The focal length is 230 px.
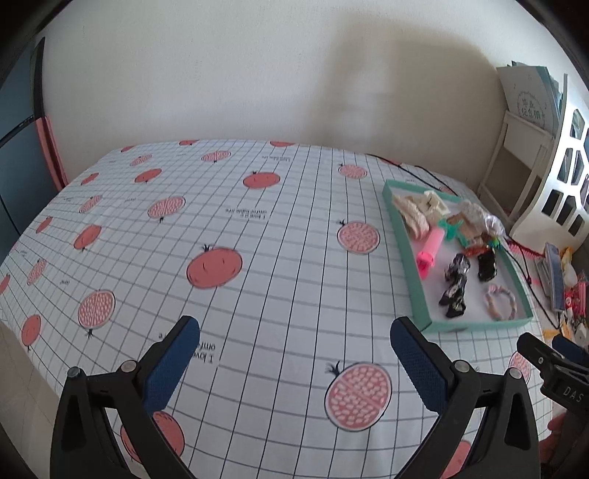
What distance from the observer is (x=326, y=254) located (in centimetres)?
28.7

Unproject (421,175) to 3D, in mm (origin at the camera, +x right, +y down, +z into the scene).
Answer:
(328, -201, 489)

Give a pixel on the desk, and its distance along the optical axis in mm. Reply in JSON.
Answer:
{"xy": [258, 280], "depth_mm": 253}

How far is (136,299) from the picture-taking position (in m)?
0.221

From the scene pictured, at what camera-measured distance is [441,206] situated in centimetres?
30.8

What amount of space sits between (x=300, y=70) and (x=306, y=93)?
0.236 ft

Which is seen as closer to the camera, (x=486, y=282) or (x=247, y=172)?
(x=486, y=282)

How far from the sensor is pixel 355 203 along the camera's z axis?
371 millimetres

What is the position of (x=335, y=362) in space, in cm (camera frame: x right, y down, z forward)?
(4.0, 10.2, 19.3)

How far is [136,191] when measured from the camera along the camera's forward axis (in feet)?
1.263

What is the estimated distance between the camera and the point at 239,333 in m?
0.208

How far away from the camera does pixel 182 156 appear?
0.494 m

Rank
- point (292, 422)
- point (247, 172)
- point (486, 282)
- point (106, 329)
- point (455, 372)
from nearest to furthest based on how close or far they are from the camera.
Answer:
point (455, 372)
point (292, 422)
point (106, 329)
point (486, 282)
point (247, 172)

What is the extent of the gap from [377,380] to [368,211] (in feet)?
0.869

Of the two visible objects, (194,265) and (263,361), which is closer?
(263,361)

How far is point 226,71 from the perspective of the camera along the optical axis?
475 mm

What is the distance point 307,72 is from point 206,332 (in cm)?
62.3

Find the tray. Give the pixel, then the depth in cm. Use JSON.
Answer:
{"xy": [405, 258], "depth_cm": 27.3}

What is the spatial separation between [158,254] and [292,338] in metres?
0.209
